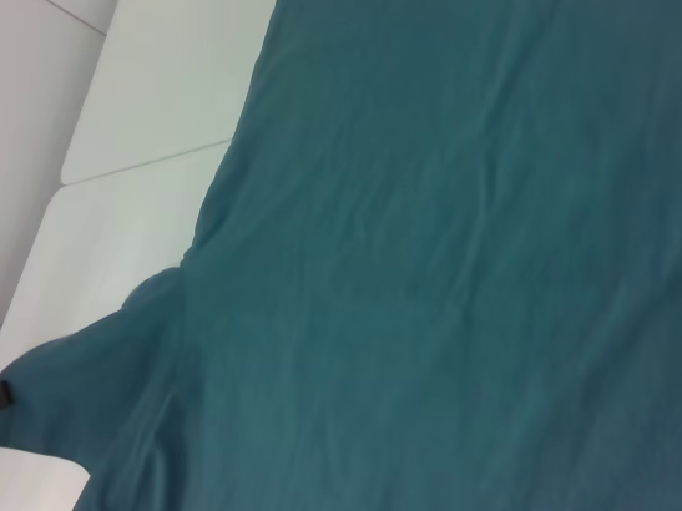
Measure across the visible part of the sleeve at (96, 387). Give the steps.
Physical span ≈ 8.6 cm
Edges: (66, 338), (123, 430)
Span in pixels = √((123 − 66)² + (430 − 338)²) = 108 px
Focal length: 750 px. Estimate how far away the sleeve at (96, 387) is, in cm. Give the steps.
Depth = focal length × physical span / span in pixels = 750 × 8.6 / 108 = 59.7 cm
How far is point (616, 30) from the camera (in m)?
0.395
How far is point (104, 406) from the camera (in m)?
0.565
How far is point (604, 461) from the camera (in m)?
0.312
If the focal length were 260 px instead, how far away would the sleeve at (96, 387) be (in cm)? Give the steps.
Depth = focal length × physical span / span in pixels = 260 × 8.6 / 108 = 20.7 cm
